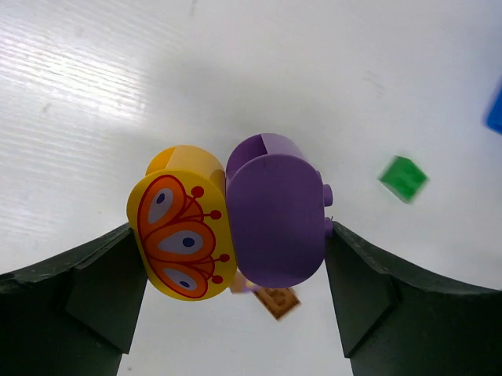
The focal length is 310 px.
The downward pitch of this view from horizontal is 68°.
